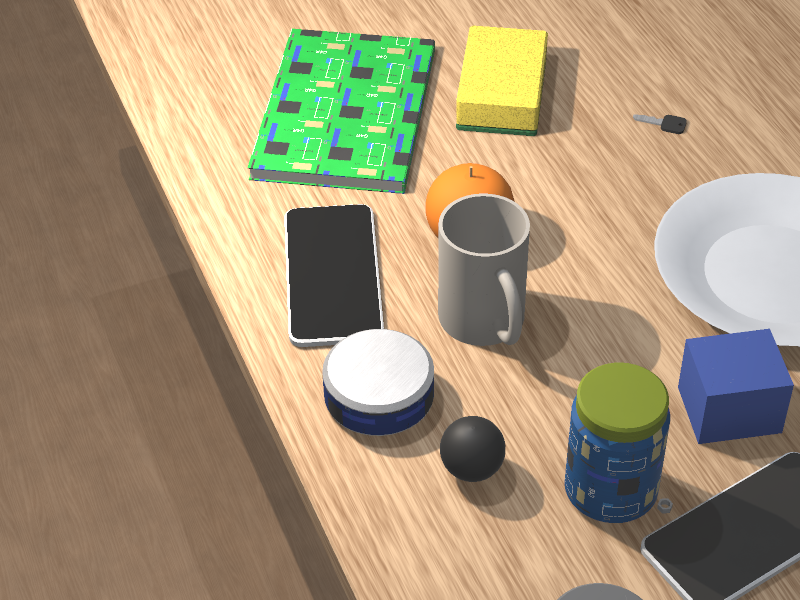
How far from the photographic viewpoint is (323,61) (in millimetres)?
1525

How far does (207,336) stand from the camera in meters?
2.35

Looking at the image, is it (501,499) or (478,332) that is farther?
(478,332)

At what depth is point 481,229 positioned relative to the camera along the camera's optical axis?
1293mm

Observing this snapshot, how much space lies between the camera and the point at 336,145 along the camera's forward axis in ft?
4.73

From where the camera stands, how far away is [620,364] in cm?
113.4

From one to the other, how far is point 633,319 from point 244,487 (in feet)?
3.18

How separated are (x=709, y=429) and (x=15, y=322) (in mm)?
1413

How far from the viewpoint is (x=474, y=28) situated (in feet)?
5.00

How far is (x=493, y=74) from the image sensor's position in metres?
1.47

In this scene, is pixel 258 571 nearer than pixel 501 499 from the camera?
No

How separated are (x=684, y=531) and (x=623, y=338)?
0.642 feet

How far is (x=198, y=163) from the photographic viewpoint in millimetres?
1450

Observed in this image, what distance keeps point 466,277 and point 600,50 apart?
409mm

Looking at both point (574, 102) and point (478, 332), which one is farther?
point (574, 102)

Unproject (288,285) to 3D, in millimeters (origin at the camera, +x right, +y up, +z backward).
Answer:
(-91, 12, -1332)

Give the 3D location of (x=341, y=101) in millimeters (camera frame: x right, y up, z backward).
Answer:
(-53, 181, -1484)

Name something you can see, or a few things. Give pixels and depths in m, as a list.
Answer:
- key [665, 123]: 1.474 m
- ball [472, 448]: 1.166 m
